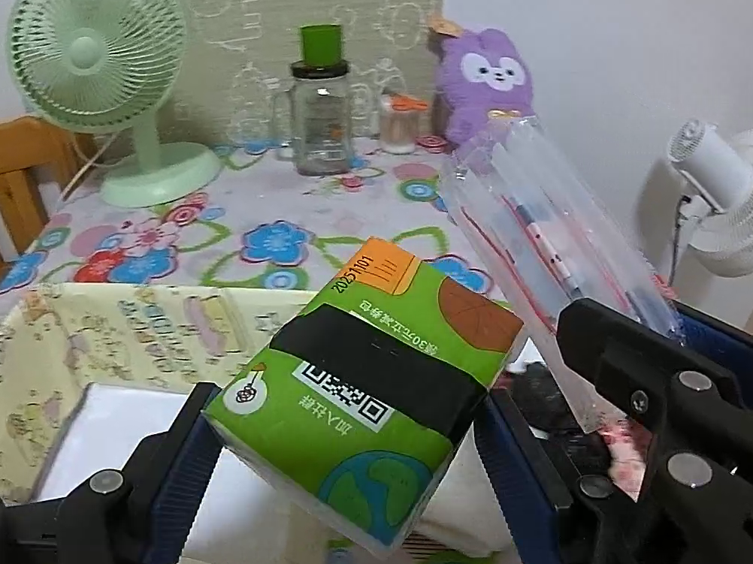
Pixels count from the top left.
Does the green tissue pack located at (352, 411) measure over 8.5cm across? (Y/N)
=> N.
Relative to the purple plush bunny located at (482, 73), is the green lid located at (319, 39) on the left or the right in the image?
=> left
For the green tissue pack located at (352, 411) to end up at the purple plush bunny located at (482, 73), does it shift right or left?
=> right
